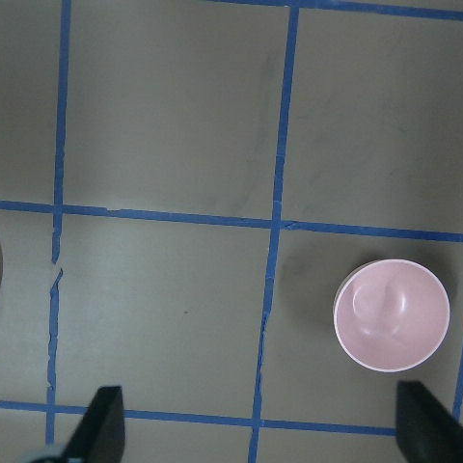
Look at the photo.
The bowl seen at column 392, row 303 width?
12.0 centimeters
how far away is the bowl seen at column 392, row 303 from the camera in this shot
51.0 centimeters
